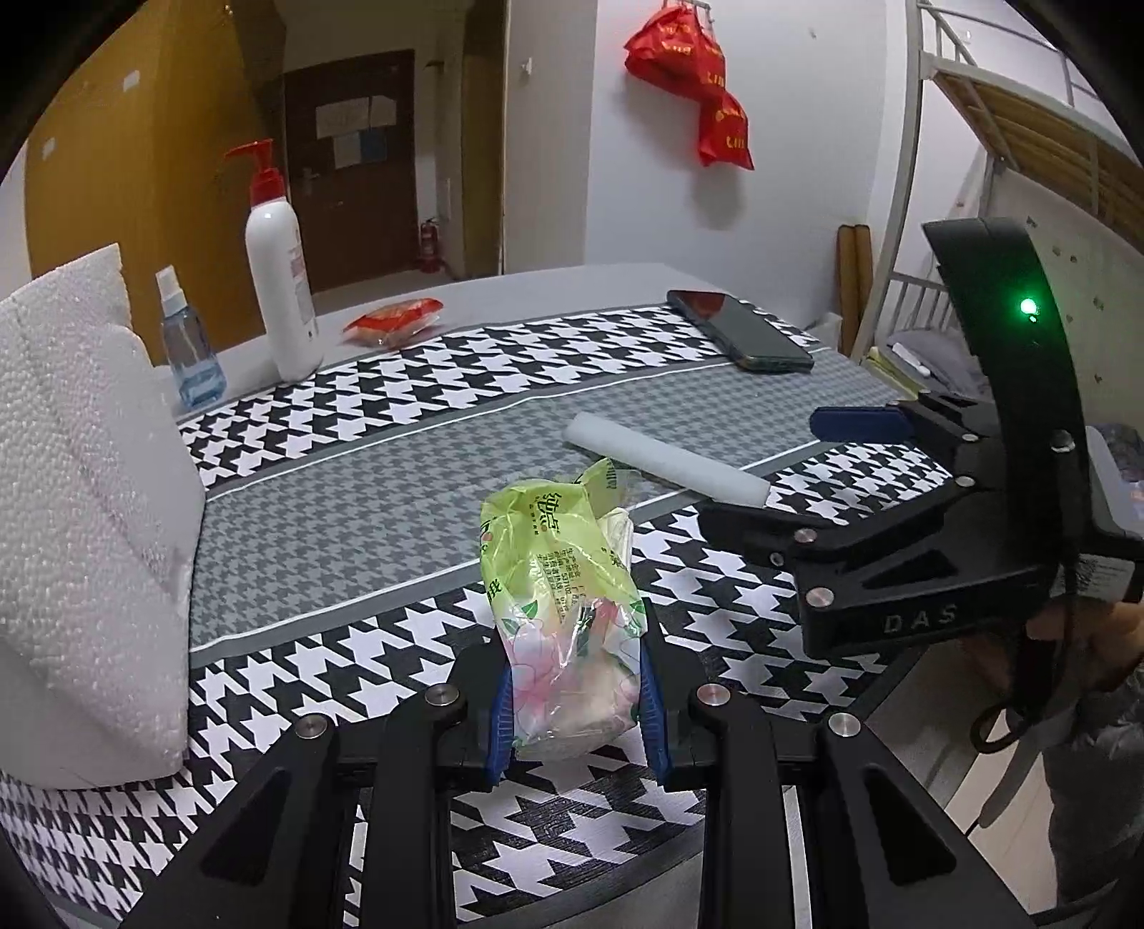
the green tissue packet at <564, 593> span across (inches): 1.5
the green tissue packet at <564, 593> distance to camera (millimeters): 103
